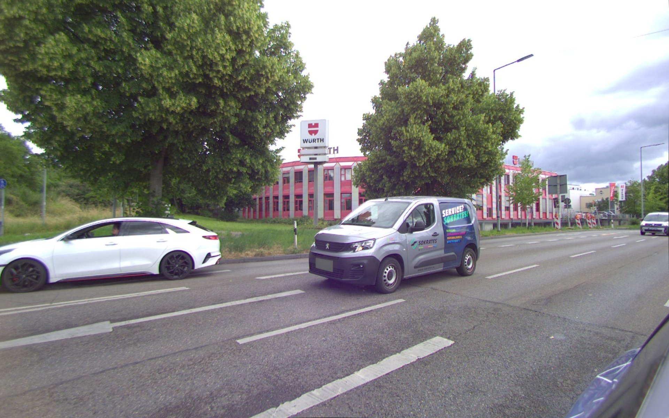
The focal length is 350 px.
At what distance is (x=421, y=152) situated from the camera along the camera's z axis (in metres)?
16.2

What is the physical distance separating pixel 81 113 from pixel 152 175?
11.7ft

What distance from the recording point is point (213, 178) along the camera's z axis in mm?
12380

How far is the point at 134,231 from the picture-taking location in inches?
302

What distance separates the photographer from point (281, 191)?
44.6 meters

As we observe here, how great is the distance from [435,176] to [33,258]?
18.3 m

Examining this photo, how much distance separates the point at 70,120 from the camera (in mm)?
8550

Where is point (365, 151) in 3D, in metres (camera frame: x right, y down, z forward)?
(2.36, -3.44, 23.10)

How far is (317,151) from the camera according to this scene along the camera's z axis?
1061 inches

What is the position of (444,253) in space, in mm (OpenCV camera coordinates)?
(2381, 969, 7207)

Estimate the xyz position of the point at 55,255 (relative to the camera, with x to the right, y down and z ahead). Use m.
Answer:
(-5.41, 0.96, 6.82)

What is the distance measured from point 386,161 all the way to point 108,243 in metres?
14.1

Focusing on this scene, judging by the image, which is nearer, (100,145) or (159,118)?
(159,118)

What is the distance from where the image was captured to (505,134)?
19409mm

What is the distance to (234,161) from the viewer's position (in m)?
11.6

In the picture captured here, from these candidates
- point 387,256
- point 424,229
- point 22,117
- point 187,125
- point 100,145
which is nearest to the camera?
point 387,256

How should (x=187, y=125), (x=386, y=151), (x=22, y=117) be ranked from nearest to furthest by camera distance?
(x=187, y=125) → (x=22, y=117) → (x=386, y=151)

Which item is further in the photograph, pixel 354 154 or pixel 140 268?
pixel 354 154

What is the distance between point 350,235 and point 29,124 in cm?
1063

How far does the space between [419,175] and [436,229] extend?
434 inches

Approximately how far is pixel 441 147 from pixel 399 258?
10.2 metres

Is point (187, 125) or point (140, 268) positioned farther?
point (187, 125)

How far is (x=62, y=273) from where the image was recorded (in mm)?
6875
